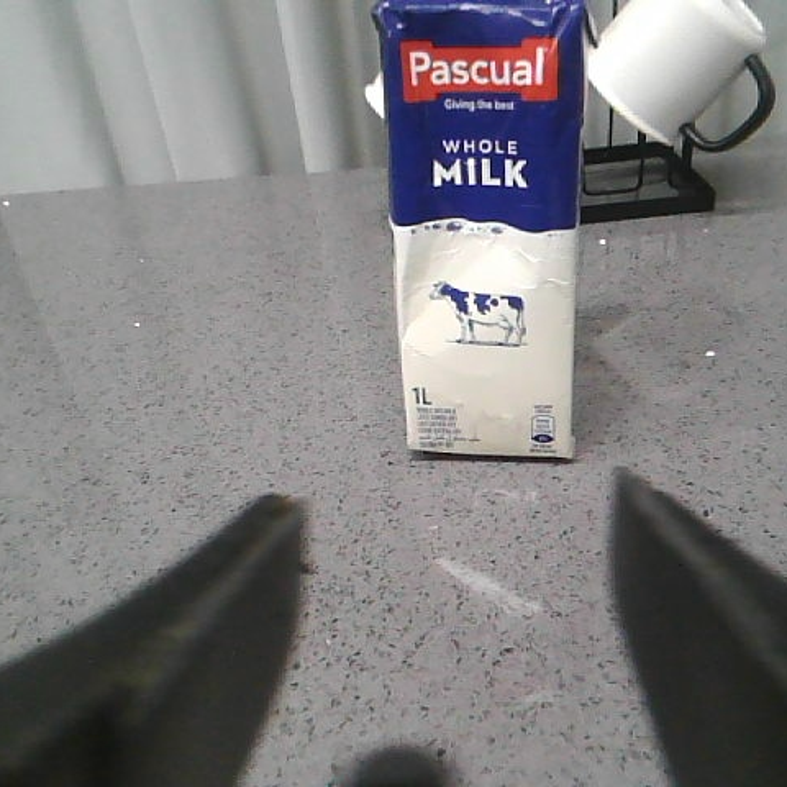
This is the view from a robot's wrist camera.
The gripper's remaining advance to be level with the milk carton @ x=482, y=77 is 20.0 cm.
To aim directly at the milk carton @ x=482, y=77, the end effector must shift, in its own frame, up.
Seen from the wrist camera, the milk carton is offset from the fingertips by 1.2 cm to the right.
